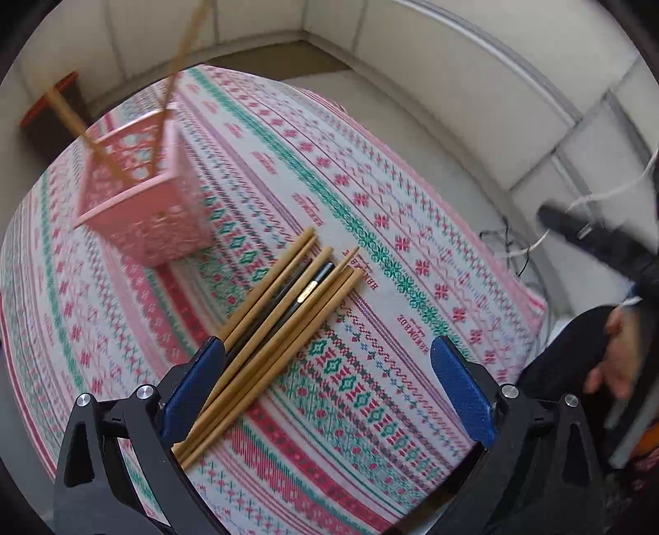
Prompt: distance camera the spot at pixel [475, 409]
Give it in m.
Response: 0.07 metres

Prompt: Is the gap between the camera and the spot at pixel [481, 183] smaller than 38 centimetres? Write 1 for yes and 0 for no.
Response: 0

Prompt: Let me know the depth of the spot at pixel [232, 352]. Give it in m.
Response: 0.17 metres

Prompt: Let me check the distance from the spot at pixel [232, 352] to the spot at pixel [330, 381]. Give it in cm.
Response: 8 centimetres

